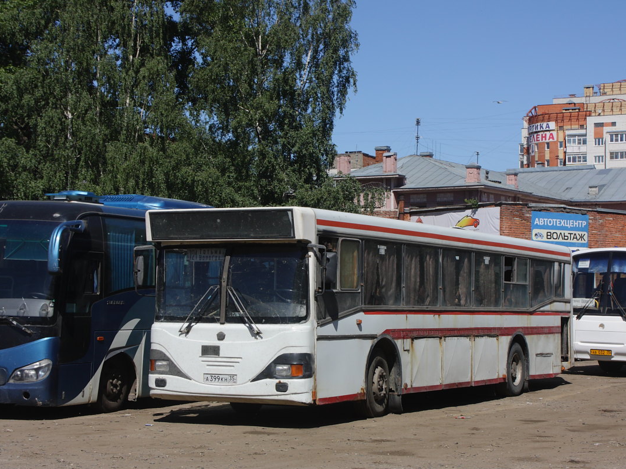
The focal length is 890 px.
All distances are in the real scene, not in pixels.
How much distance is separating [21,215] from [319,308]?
4.34 m

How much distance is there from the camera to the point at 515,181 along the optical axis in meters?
64.5

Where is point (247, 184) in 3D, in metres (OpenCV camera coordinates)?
(-2.68, -2.04, 36.25)

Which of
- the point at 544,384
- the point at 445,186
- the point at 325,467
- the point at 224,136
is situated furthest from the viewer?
the point at 445,186

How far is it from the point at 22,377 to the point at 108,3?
2812 cm

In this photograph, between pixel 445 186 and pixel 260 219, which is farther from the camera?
pixel 445 186

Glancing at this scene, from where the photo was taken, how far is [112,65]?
35.2 meters

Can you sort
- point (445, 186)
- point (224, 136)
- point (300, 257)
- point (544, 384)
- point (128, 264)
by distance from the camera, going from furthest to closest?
point (445, 186) → point (224, 136) → point (544, 384) → point (128, 264) → point (300, 257)

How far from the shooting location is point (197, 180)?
116 ft

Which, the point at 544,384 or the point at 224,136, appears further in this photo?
the point at 224,136

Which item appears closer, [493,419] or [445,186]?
[493,419]

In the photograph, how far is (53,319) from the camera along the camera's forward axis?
11548mm

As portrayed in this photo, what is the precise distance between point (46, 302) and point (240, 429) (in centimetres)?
305

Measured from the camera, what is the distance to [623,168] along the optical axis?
2904 inches

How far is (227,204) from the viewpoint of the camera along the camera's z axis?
118ft

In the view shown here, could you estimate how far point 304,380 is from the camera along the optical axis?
1045 centimetres

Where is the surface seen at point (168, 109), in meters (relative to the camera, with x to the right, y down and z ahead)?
(-5.75, -4.97, 35.49)

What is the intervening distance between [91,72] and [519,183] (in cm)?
4108

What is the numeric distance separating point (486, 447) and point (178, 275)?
430cm

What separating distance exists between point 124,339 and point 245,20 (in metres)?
26.8

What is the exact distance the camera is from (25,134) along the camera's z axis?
38684 millimetres

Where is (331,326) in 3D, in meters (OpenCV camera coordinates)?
(0.22, 1.13, 10.95)

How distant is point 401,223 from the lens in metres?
12.9
